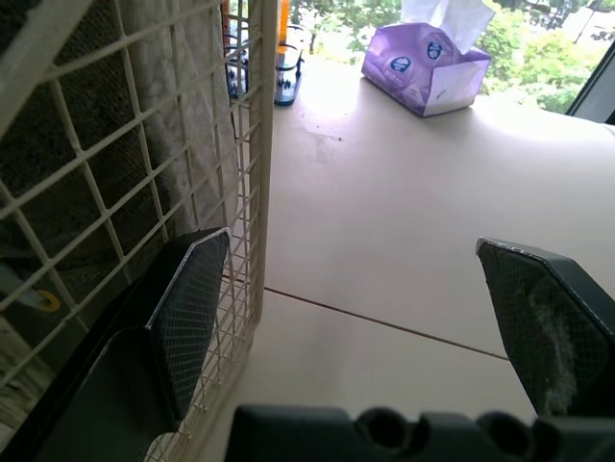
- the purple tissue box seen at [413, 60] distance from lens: 44.2 centimeters
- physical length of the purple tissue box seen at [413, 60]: 15.4 centimeters
